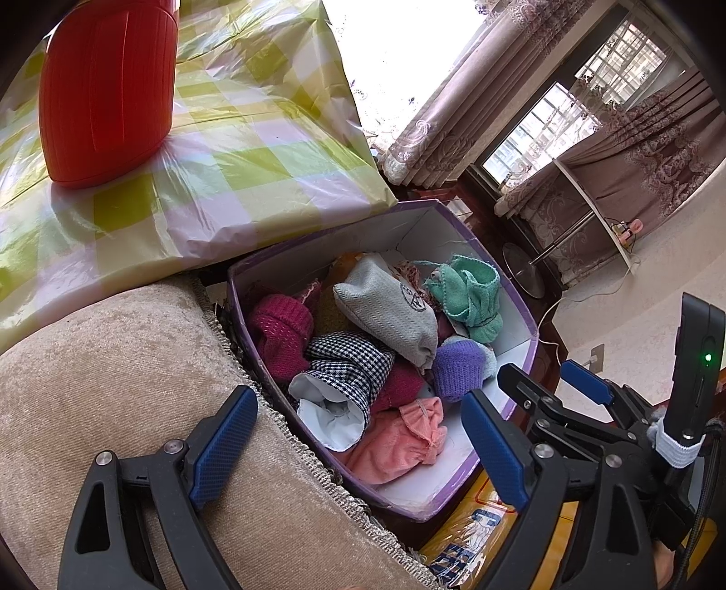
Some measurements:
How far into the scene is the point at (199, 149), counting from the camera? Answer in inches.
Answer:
8 inches from the camera.
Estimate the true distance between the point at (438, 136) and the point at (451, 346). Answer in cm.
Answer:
Looks like 110 centimetres.
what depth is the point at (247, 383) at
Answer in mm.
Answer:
Looks like 147 millimetres.
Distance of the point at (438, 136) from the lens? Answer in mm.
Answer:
Its depth is about 1010 millimetres.
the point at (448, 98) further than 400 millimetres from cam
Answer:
Yep
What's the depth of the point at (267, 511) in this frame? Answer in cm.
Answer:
Its depth is about 8 centimetres.
